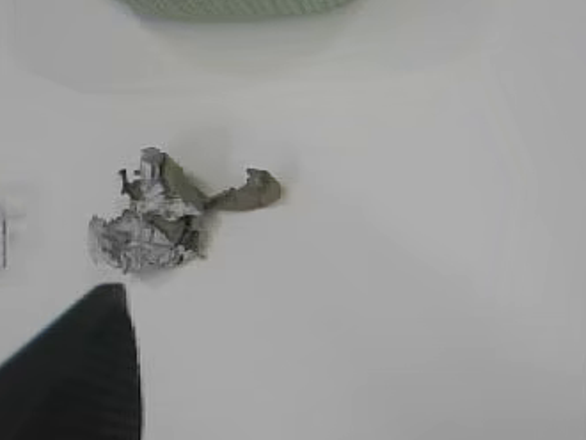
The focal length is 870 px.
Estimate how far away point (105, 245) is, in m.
0.35
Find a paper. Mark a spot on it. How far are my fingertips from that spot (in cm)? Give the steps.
Where the fingertips would meet: pixel (363, 304), depth ≈ 12.1 cm
Paper: pixel (157, 235), depth ≈ 35.2 cm
Ahead = object depth − fingertip depth = 35.2 − 12.1 = 23.1 cm
Right of the fingertips ≈ -8.5 cm
Down from the fingertips ≈ 2.0 cm
Straight-line distance = √(ahead² + right² + down²) = √(23.1² + (-8.5)² + 2.0²) = 24.7 cm
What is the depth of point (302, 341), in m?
0.34
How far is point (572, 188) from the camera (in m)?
0.35
